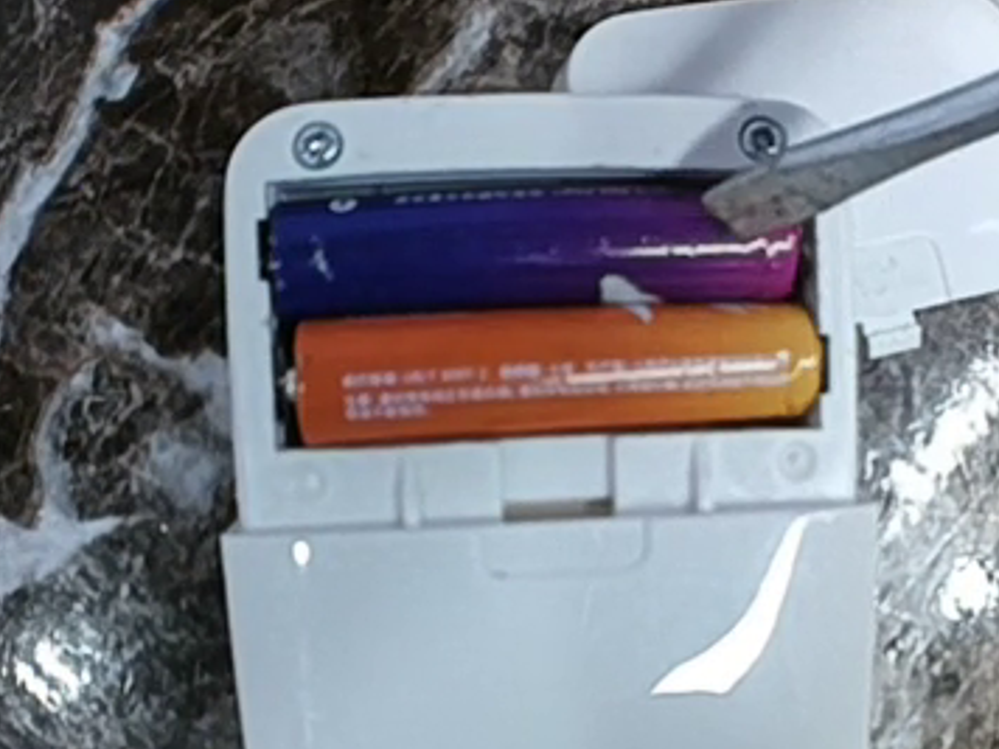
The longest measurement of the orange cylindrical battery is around 4.2 centimetres.
